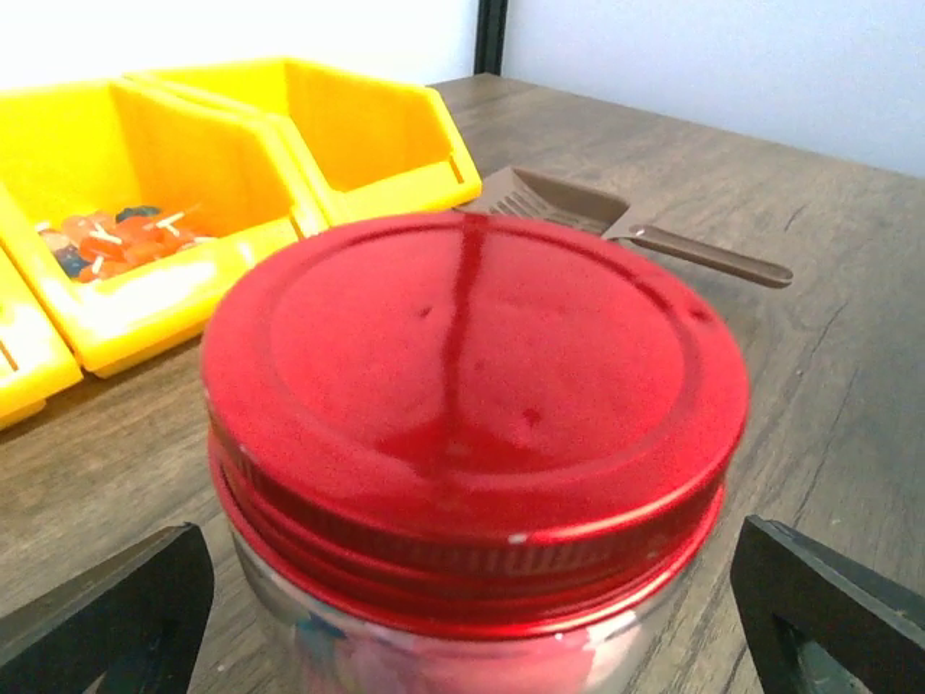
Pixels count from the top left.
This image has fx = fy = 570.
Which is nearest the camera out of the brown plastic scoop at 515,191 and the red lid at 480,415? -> The red lid
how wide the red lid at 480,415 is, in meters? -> 0.053m
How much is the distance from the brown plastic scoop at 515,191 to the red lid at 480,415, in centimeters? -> 35.4cm
